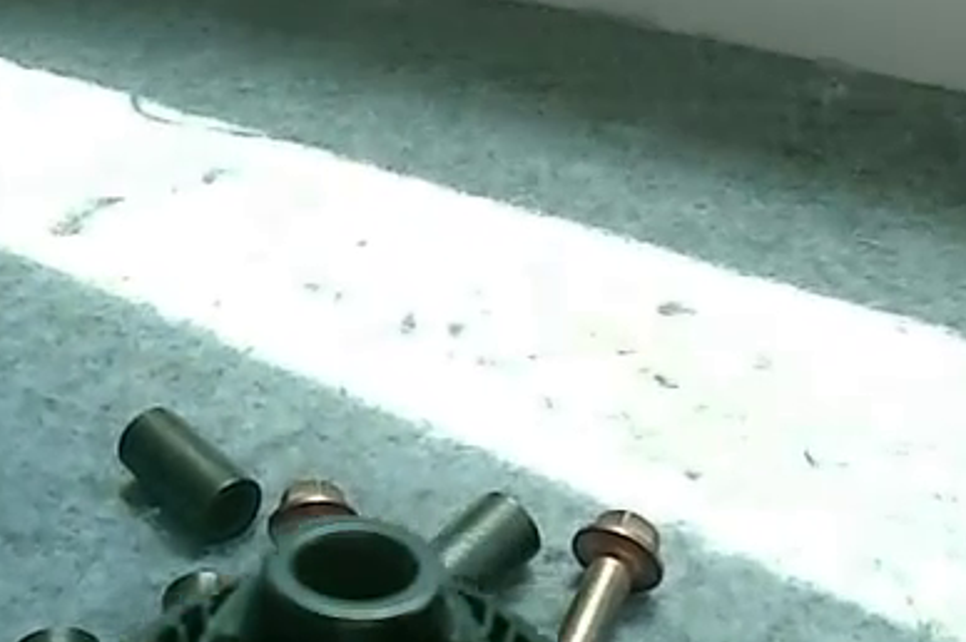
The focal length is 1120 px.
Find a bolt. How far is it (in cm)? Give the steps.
Position in the image: (309, 496)
Edges: (273, 514), (342, 492)
Size in the image = √((342 − 273)² + (514 − 492)²) = 72 px
Actual size ≈ 1.6 cm
Depth = focal length × actual size / size in the image = 1120 × 1.6 / 72 = 24.9 cm
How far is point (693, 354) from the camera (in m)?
0.31
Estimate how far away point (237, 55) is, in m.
0.44
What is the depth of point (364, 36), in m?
0.45
